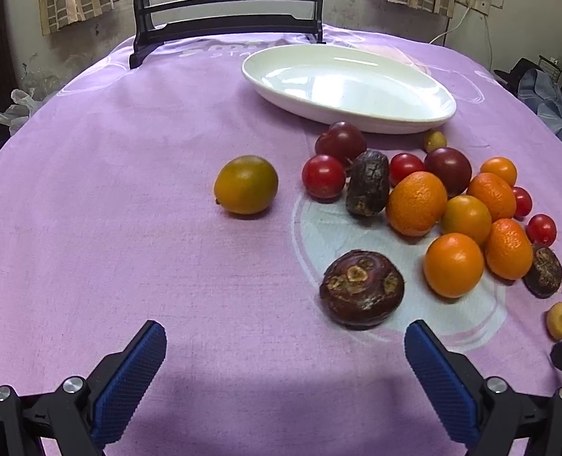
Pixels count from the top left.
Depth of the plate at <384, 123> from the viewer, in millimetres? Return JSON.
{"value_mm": 223}
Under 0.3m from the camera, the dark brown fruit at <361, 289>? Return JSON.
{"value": true}
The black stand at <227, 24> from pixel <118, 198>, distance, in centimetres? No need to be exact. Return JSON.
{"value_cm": 45}
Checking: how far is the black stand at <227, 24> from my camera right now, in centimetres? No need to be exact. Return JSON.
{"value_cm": 46}
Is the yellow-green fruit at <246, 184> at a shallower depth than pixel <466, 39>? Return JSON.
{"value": true}
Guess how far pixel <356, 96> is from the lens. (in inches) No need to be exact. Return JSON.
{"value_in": 12}
